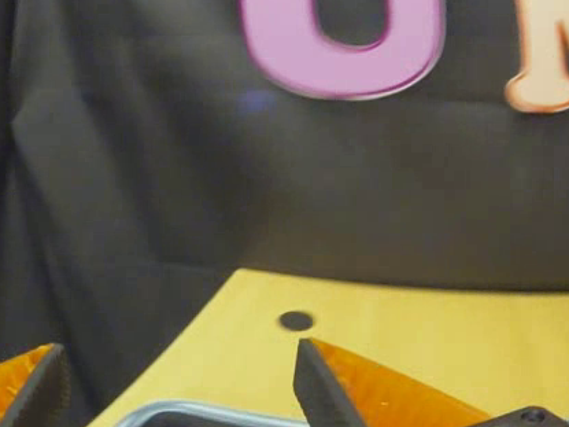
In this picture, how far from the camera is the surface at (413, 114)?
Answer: 22.7 in
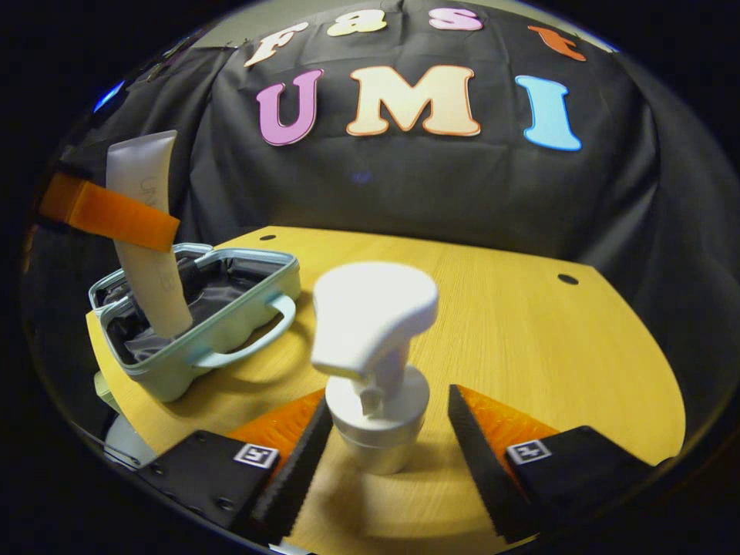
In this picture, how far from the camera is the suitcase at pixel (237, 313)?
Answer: 11.1 in
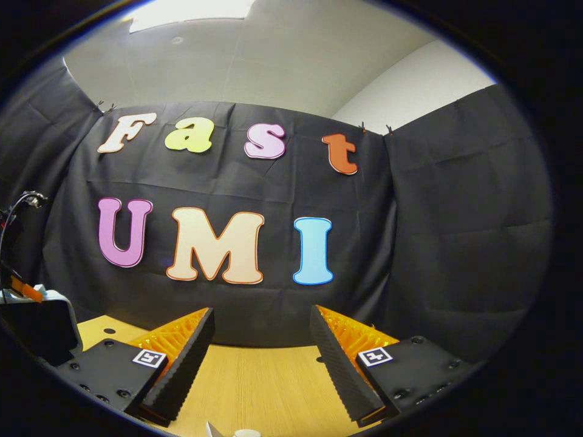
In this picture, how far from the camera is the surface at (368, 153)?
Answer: 41.3 in
